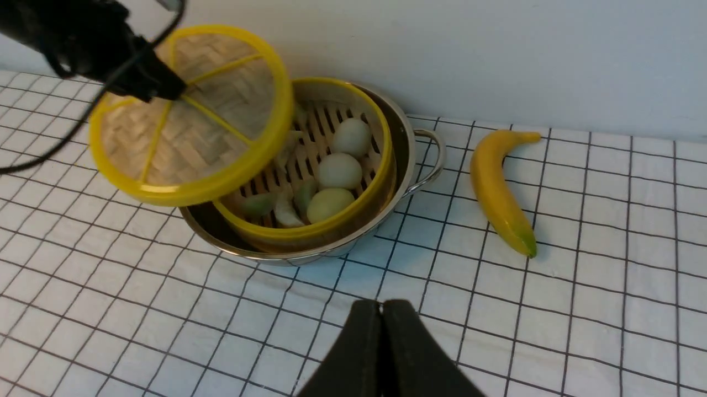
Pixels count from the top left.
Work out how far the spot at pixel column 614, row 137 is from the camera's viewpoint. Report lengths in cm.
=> 62.3 cm
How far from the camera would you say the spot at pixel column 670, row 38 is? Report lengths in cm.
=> 51.2 cm
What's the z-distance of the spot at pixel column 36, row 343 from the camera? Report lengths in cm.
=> 57.3 cm
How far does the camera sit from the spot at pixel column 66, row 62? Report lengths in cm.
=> 37.2 cm
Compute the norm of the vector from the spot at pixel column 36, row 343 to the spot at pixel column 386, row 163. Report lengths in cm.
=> 44.8 cm
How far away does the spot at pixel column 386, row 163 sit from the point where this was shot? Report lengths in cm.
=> 53.8 cm
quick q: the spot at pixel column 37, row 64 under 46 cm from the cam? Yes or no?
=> no
